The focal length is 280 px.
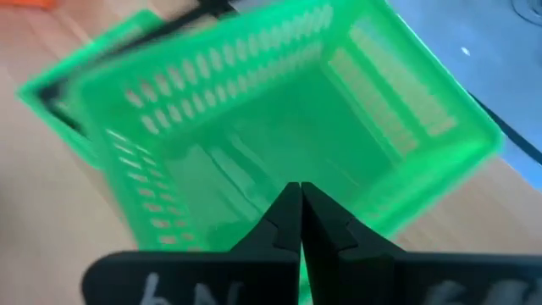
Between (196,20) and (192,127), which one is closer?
(192,127)

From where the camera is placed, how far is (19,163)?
0.275 m

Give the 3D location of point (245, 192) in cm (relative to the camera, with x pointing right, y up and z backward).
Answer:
(-2.6, -4.3, -29.2)

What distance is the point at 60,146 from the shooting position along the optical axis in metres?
0.286

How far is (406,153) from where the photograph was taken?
303 millimetres

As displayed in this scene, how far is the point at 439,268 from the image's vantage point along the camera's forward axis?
1.36 inches

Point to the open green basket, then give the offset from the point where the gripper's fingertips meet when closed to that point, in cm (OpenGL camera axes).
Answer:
(279, 127), offset (0.0, 4.6, -20.1)

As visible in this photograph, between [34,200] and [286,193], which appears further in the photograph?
[34,200]

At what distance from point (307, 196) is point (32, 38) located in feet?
1.318

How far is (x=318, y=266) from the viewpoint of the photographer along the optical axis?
75mm

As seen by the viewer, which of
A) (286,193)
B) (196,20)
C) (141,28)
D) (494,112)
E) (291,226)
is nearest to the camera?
(291,226)

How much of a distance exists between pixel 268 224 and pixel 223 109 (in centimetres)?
24.6

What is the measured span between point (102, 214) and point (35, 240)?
0.058 metres

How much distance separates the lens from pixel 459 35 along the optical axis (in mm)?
1408

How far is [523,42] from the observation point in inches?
57.07

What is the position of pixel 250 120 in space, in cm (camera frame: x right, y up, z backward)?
(-2.2, 3.5, -30.9)

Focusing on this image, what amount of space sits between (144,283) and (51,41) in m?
0.407

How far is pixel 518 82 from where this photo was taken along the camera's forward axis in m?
1.355
